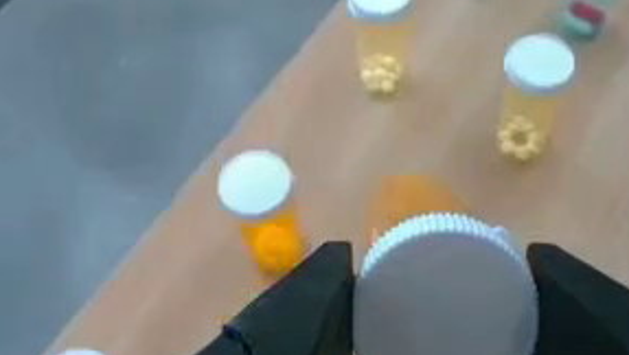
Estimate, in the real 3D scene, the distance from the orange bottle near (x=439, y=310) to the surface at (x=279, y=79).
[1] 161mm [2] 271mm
2
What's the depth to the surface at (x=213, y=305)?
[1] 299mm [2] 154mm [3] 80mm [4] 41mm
1
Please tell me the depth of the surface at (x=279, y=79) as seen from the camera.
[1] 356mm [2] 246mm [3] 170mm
1
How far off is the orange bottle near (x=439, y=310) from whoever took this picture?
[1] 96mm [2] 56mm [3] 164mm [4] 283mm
1
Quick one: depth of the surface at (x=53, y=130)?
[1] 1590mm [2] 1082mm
1
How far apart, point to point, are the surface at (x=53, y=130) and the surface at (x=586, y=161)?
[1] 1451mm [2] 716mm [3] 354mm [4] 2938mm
1
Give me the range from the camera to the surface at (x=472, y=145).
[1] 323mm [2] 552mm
1
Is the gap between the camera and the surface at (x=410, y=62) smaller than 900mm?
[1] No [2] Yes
2
